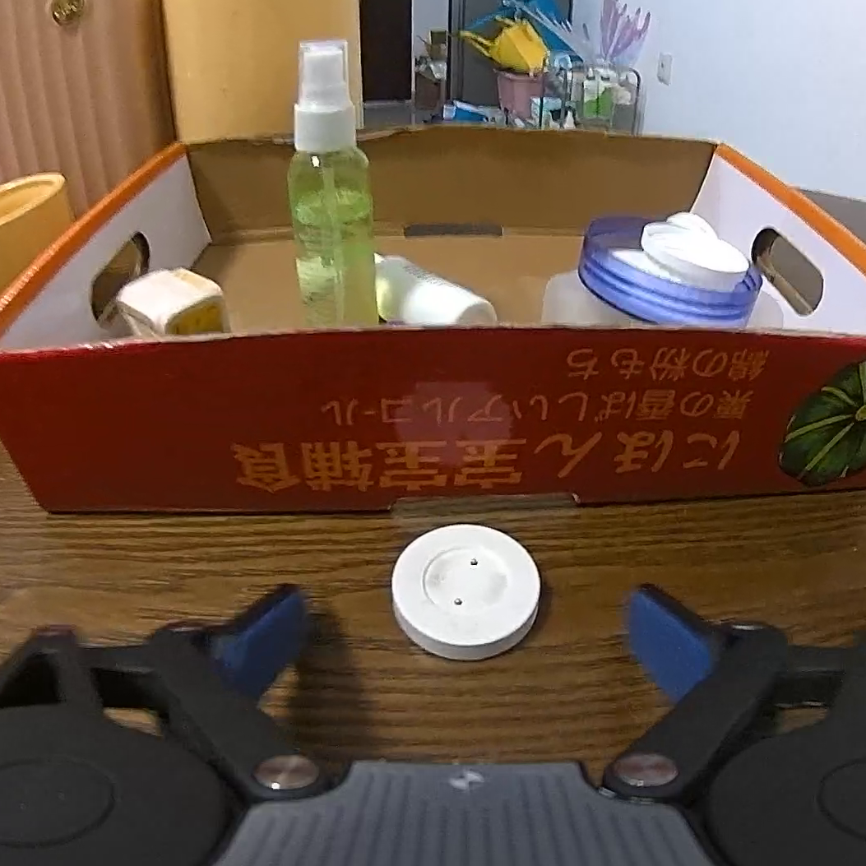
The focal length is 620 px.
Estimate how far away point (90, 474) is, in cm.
17.2
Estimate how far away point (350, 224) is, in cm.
21.8
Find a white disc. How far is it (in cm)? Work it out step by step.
Pixel: (467, 604)
Opposite edges: (391, 592), (541, 592)
Size in the image = 541 - 391 = 150 px
Real size ~ 4.1 cm
Distance from the camera = focal length * real size / size in the image = 620 * 4.1 / 150 = 16.9 cm
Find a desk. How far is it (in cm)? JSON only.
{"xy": [17, 567], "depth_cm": 16.8}
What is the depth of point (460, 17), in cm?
231.6
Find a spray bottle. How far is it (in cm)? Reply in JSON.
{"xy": [329, 203], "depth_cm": 21.0}
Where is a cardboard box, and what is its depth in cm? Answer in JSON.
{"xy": [455, 418], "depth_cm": 16.5}
